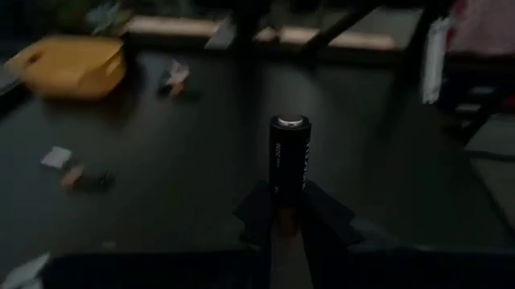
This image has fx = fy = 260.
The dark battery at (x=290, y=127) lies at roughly 8.3 centimetres from the camera.
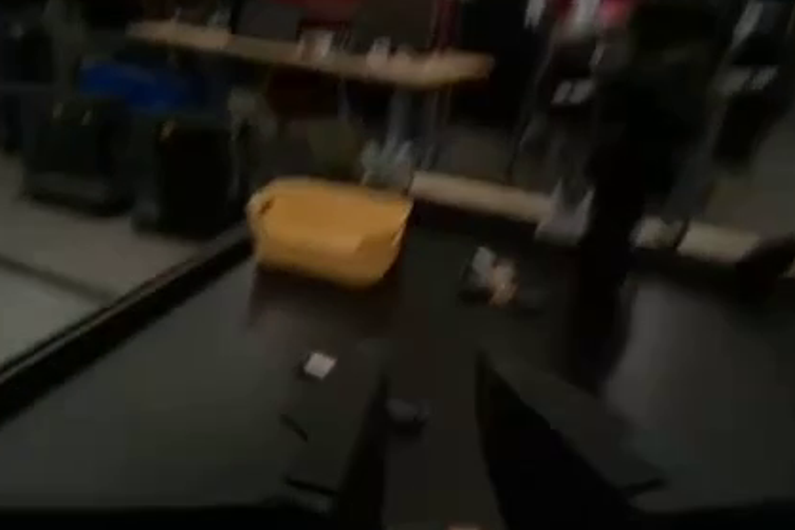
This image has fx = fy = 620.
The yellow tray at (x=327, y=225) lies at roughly 68.3 centimetres from the camera.
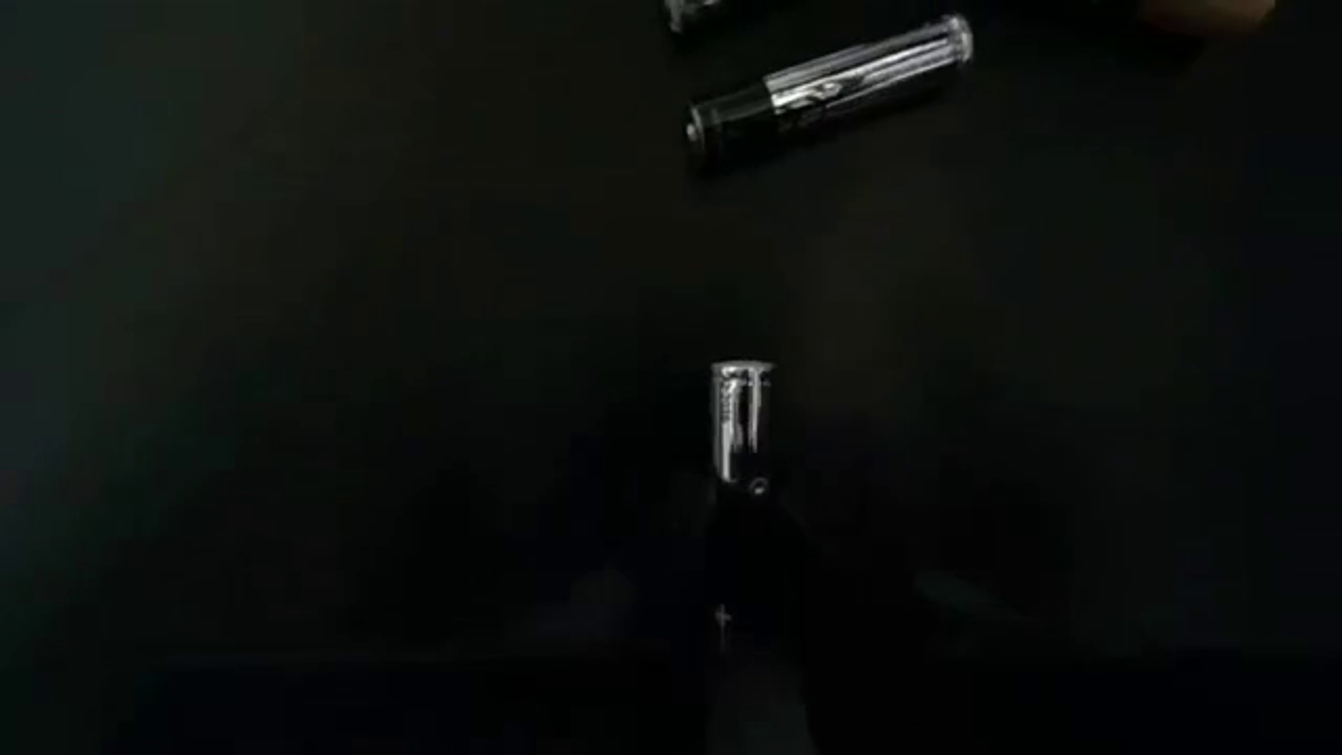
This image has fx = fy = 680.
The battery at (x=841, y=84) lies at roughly 8.9 centimetres from the camera.
